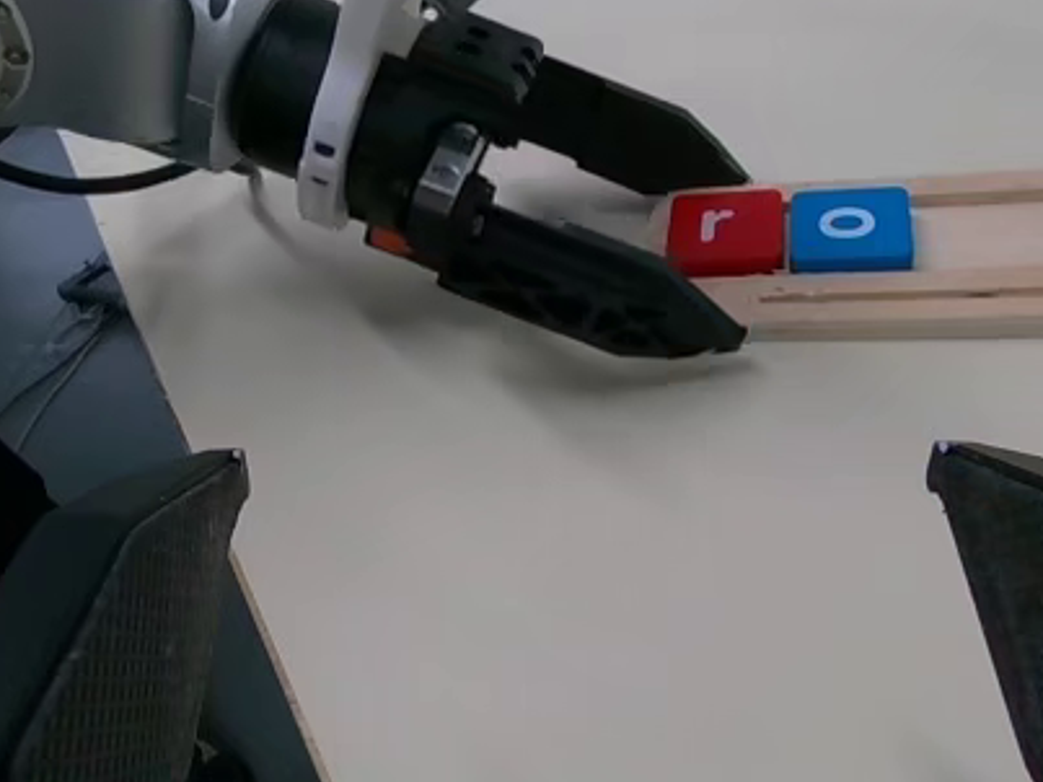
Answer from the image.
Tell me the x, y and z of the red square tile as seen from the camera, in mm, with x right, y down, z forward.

(69, -45, 299)

